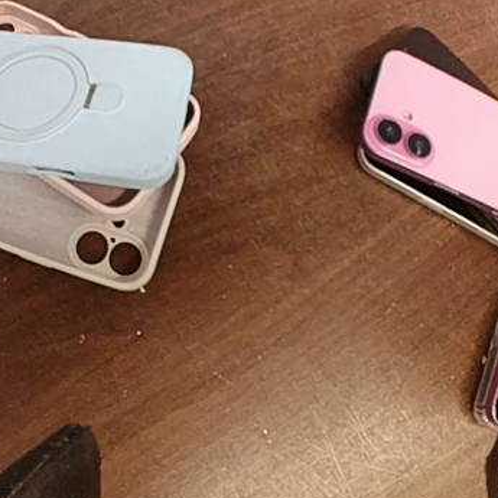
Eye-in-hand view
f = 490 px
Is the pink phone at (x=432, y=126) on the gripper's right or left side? right
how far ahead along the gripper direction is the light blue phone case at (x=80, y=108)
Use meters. 0.138m
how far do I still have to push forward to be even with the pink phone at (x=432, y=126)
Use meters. 0.189m
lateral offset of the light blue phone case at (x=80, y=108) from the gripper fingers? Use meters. 0.097m left
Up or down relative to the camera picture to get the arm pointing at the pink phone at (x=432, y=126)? up
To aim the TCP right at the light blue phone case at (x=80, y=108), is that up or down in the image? up
